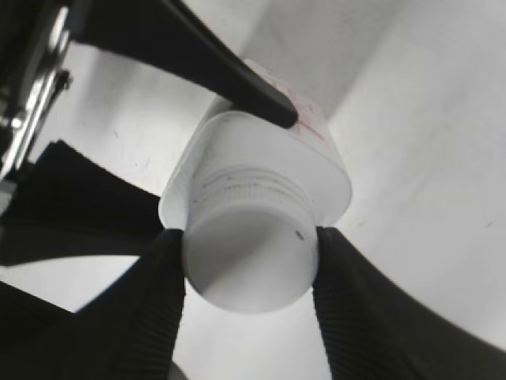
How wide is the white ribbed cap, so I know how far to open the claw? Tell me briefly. The width across the white ribbed cap works out to 3.5 cm.
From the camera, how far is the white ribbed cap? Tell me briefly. The distance between the lens and the white ribbed cap is 10.3 cm.
